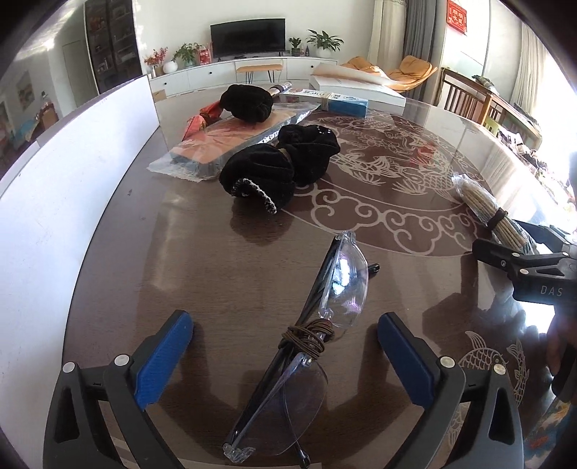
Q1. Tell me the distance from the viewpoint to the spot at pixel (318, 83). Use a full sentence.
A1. In camera coordinates, the spot at pixel (318, 83) has a depth of 36.6 cm.

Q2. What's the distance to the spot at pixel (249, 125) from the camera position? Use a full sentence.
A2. The camera depth at the spot at pixel (249, 125) is 23.2 cm.

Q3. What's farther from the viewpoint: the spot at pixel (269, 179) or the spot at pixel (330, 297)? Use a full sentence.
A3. As for the spot at pixel (269, 179) and the spot at pixel (330, 297), the farther away is the spot at pixel (269, 179).

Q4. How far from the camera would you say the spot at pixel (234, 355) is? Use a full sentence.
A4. The range from the camera to the spot at pixel (234, 355) is 10.6 cm.

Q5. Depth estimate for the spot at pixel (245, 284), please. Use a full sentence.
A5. Looking through the camera, the spot at pixel (245, 284) is about 13.1 cm away.

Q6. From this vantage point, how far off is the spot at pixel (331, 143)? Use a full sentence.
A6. The camera sees the spot at pixel (331, 143) at a depth of 17.1 cm.

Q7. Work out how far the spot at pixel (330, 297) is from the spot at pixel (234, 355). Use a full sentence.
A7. The straight-line distance between the spot at pixel (330, 297) and the spot at pixel (234, 355) is 5.9 cm.

